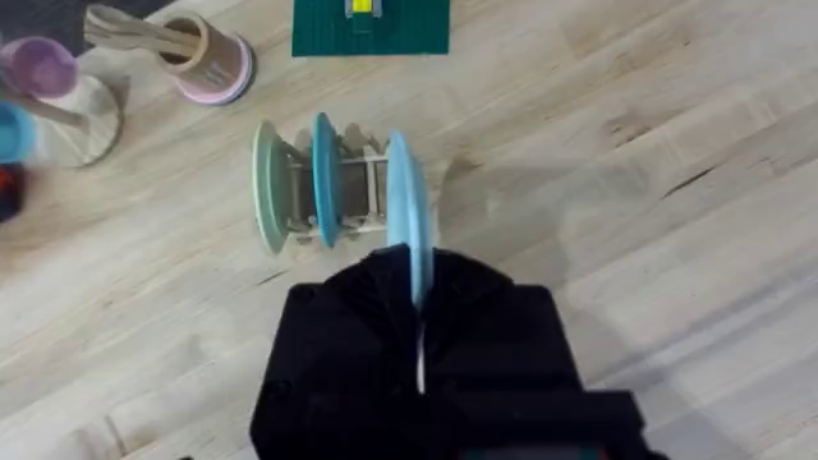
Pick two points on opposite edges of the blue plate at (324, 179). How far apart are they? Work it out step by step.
Real size ≈ 10.2 cm
Edge pixels: (327, 116), (327, 244)
Apparent size = 244 - 116 = 128 px
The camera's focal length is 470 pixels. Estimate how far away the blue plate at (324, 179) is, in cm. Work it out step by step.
Distance = focal length * real size / apparent size = 470 * 10.2 / 128 = 37.5 cm
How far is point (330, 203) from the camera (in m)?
0.35
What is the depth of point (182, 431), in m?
0.46
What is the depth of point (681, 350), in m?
0.42
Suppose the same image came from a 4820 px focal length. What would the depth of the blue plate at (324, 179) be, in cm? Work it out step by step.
Distance = focal length * real size / apparent size = 4820 * 10.2 / 128 = 384.1 cm
